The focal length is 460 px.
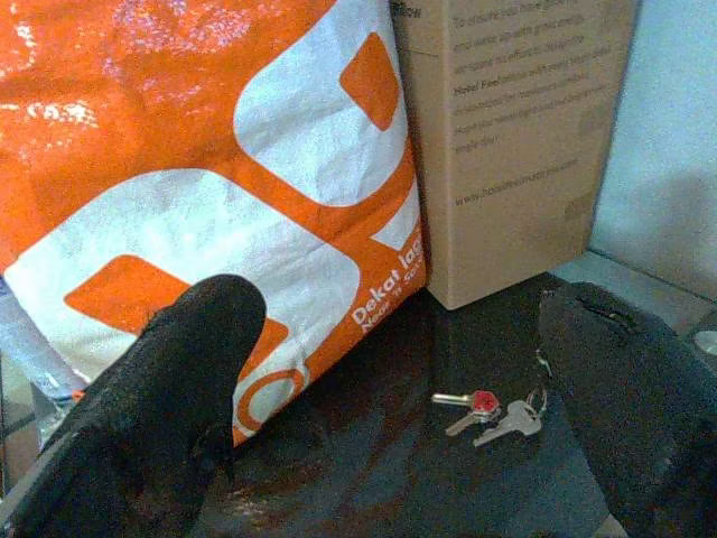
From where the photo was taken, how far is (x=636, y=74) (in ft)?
1.299

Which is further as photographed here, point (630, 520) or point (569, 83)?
point (569, 83)

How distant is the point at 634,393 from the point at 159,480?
0.071 metres

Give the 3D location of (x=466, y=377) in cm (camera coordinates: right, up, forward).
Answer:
(8.9, -9.2, 38.6)

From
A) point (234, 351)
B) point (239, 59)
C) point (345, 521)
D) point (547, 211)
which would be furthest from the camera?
point (547, 211)

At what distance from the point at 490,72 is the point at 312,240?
172 millimetres

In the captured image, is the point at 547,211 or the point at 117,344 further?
the point at 547,211

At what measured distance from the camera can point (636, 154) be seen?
429 millimetres

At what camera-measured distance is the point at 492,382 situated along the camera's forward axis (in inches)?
14.91

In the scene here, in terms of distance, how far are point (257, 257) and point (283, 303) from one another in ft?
0.142

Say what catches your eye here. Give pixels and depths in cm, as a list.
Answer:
- tall cardboard box [510, 135]: 35.4 cm
- keys [490, 411]: 35.3 cm
- dark glossy table [370, 492]: 32.4 cm

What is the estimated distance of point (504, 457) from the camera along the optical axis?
1.079ft

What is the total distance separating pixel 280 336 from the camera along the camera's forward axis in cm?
32.6

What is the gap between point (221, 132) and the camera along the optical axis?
24.3 centimetres

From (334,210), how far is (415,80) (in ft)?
0.398

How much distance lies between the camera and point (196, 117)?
233mm

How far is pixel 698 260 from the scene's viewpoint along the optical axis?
433 millimetres

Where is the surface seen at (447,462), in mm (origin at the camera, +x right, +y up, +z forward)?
(63, -141, 333)
